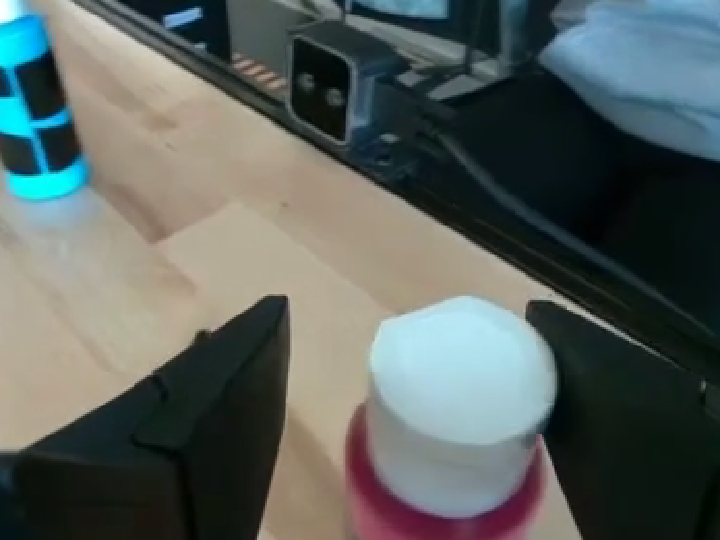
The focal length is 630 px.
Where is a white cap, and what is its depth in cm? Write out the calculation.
Pixel: (459, 360)
Edges: (414, 506), (489, 302)
Span in pixels = sqrt((489 - 414)**2 + (506 - 302)**2) = 217 px
True span ~ 3.2 cm
Distance = focal length * true span / span in pixels = 630 * 3.2 / 217 = 9.3 cm
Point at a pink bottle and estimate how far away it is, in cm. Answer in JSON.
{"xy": [448, 479], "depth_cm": 8.6}
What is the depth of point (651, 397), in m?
0.070
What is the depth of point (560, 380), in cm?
9.0
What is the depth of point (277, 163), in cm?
29.7
